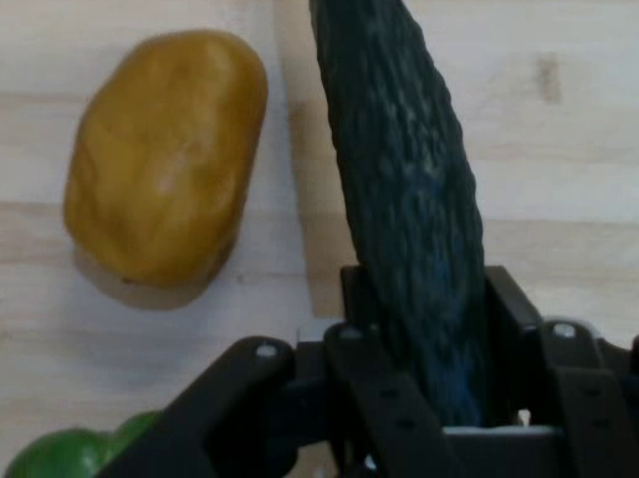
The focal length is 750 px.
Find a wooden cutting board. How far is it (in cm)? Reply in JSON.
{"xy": [586, 129], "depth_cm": 28.7}
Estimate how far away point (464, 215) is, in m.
0.16
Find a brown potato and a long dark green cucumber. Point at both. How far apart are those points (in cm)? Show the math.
Brown potato: at (164, 157), depth ≈ 23.4 cm
Long dark green cucumber: at (399, 154), depth ≈ 16.6 cm
Difference in the image plane ≈ 6.3 cm
Depth difference = 23.4 − 16.6 = 6.8 cm
Total distance = √(difference in the image plane² + depth difference²) = √(6.3² + 6.8²) = 9.3 cm
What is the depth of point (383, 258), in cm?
16.2
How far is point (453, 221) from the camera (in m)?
0.16
